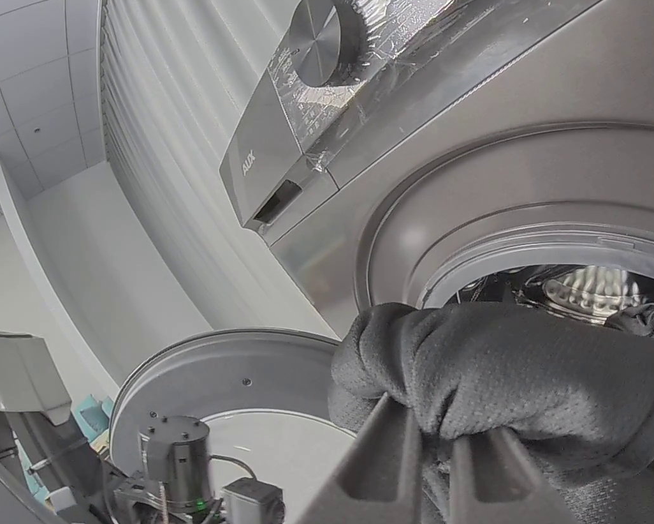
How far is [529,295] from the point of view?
557 millimetres

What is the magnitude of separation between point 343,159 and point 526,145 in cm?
13.2

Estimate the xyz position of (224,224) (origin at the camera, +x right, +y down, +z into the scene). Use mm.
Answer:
(-584, -199, 1914)

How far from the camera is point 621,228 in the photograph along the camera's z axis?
0.432 ft

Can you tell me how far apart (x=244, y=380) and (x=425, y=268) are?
232mm

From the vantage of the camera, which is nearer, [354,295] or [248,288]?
[354,295]

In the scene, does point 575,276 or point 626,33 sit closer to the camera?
point 626,33

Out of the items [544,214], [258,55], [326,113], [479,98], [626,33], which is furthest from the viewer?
[258,55]

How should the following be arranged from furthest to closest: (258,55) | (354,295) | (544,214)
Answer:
(258,55) > (354,295) > (544,214)

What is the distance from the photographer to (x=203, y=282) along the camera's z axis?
308.6 cm

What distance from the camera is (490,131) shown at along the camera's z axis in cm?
14.6

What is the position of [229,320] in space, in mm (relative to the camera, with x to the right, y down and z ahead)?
(-906, 545, 3155)

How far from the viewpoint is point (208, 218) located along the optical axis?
2072 millimetres

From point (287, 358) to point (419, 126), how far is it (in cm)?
27.4

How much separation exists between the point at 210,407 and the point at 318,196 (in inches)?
10.46

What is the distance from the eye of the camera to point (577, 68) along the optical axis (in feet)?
0.320

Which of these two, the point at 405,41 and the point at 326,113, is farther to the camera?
the point at 326,113

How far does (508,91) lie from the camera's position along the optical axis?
127 mm

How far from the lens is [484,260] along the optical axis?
206mm

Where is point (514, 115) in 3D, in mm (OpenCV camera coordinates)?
(89, -70, 132)

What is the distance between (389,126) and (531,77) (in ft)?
0.303

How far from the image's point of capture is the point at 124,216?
12.455ft

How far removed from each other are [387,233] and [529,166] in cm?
13.8
